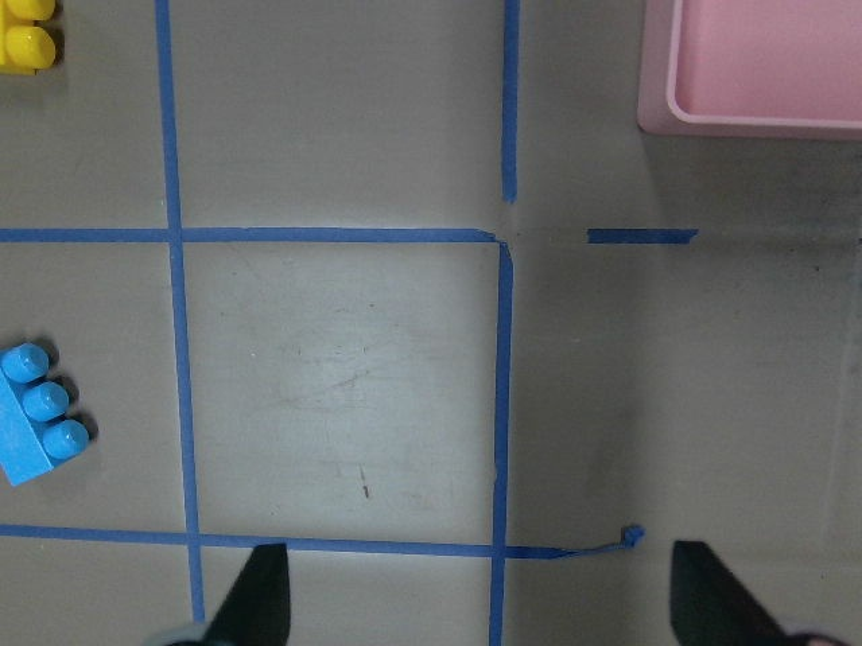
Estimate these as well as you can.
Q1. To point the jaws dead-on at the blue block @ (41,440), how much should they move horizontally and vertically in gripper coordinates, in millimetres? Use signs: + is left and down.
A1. 303, 61

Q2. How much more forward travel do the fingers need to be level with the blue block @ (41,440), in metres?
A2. 0.290

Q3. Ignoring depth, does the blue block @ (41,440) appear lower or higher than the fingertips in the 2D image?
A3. higher

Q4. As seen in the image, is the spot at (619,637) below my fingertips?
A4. yes

